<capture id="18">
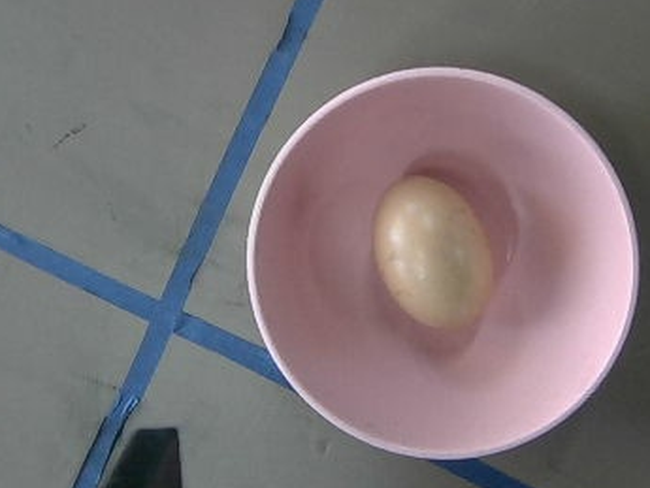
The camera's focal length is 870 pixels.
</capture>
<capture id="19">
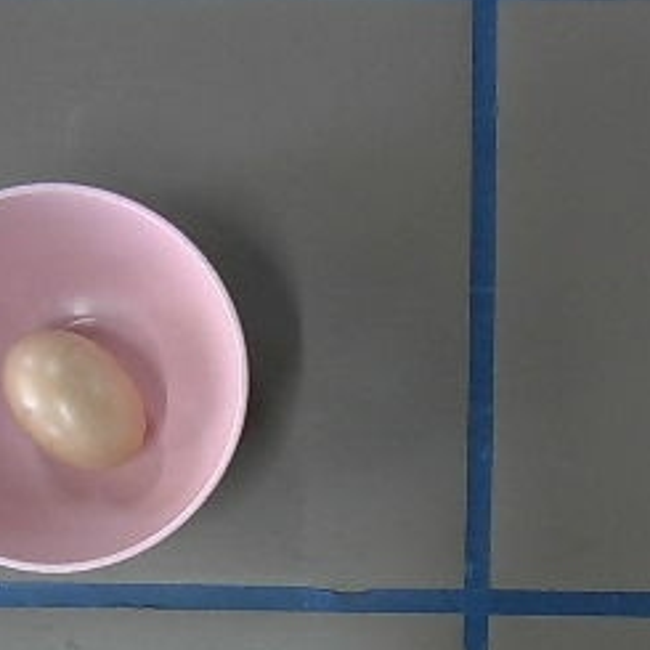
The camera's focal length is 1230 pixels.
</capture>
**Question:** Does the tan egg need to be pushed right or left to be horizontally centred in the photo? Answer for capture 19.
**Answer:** right

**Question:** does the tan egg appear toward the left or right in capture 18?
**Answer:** right

